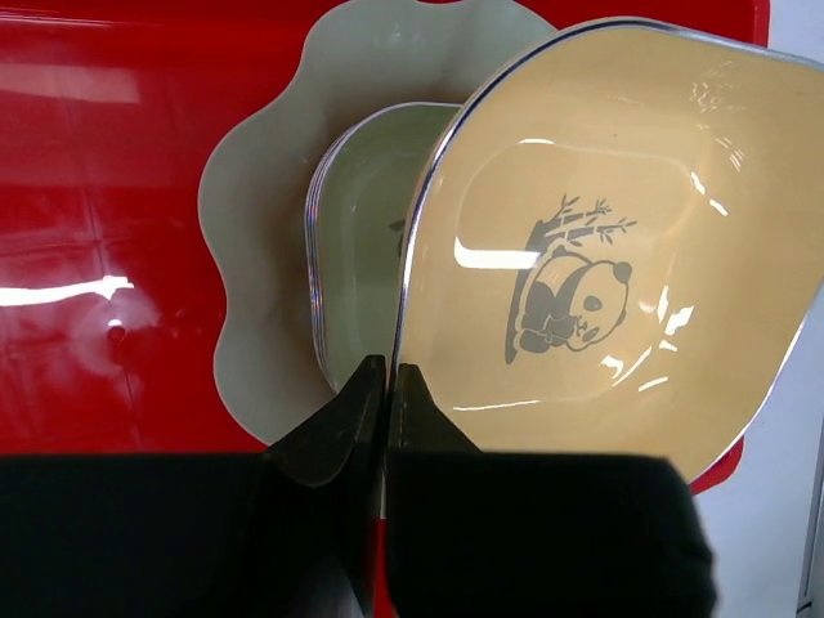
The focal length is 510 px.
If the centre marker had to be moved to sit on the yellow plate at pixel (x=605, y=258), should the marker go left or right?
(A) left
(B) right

(B) right

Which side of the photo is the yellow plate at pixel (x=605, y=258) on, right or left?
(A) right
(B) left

(A) right

